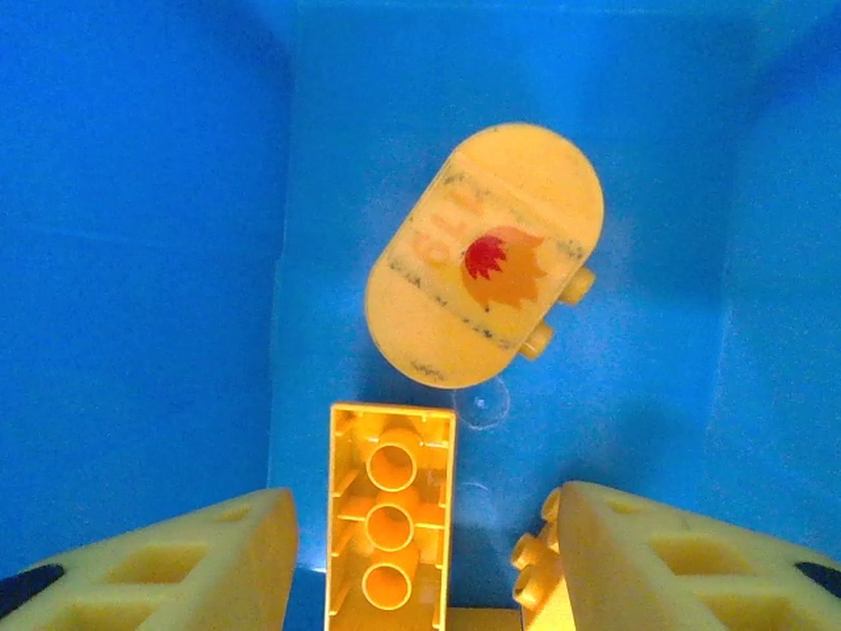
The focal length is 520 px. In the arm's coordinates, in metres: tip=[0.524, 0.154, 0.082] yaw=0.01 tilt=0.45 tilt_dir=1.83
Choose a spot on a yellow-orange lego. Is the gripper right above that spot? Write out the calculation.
Yellow-orange lego: pixel (392, 452)
Going straight down, the gripper lands at: (445, 451)
Offset right in the image ≈ -0.014 m
Offset up in the image ≈ 0.000 m
Image right, in the arm's axes = (cos(yaw), sin(yaw)) = (cos(0.01), sin(0.01)) = (1.000, 0.010)
Image up, in the arm's axes = (-sin(yaw), cos(yaw)) = (-0.010, 1.000)
Move = offset right · image right + offset up · image up = -0.014 · (1.000, 0.010) + 0.000 · (-0.010, 1.000) = (-0.014, 0.000) m
Goal = tip + move = (0.524, 0.154) + (-0.014, 0.000) = (0.510, 0.154) m
Length of the move = √((-0.014)² + 0.000²) = 0.014 m
Lined up (within 0.02 m)? 0.014 < 0.02, so yes
